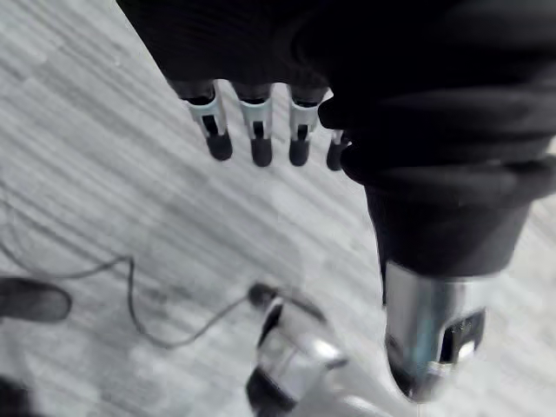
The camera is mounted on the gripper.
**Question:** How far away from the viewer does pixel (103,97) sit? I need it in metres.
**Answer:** 0.606 metres

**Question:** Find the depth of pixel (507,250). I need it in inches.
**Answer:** 2.9 inches

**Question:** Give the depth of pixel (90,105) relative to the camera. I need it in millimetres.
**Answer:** 599 millimetres

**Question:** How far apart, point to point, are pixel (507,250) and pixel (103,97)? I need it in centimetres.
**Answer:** 77.0 centimetres

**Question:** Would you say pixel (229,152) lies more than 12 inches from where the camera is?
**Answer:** no

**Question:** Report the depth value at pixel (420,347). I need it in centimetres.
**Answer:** 9.2 centimetres

